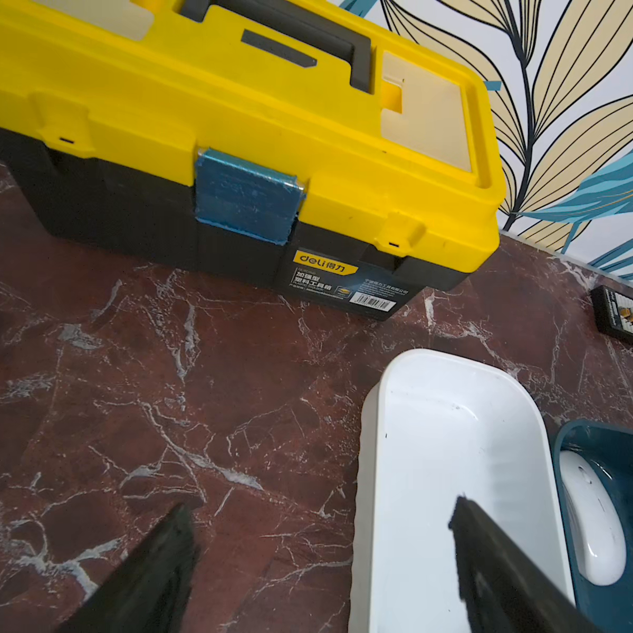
- the white mouse lateral offset from jaws: right: 258 millimeters
- the toolbox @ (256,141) separation from fingertips: 183 millimeters
- the white mouse depth value: 333 millimeters
